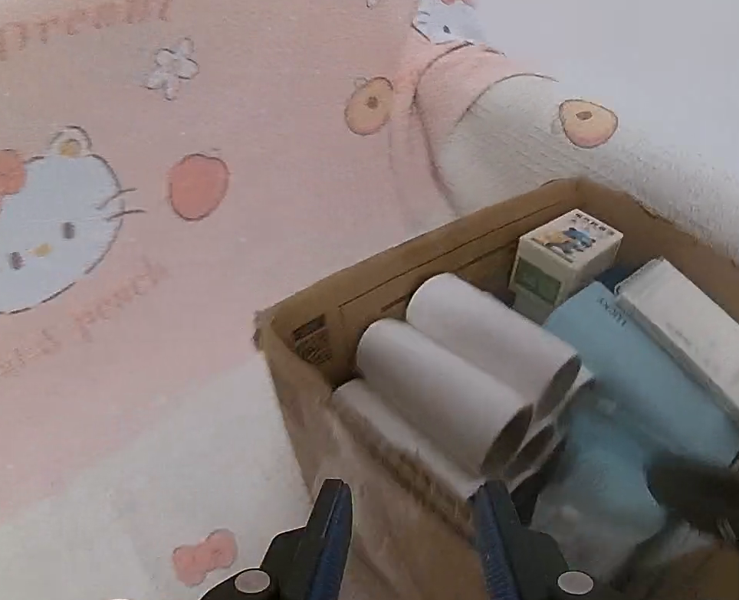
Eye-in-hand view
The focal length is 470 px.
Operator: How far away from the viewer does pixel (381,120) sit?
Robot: Roughly 510 millimeters.
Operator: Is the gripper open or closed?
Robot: Open
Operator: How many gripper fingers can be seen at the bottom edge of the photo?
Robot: Two fingers
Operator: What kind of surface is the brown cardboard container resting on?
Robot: A pink and white cartoon-print blanket
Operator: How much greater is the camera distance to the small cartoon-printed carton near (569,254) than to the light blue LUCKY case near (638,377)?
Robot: Roughly 48 millimeters.
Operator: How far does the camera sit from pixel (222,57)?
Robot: Roughly 405 millimeters.
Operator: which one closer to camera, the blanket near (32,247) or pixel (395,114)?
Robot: The blanket near (32,247).
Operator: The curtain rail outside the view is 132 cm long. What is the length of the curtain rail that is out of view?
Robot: The curtain rail is 132 cm long.
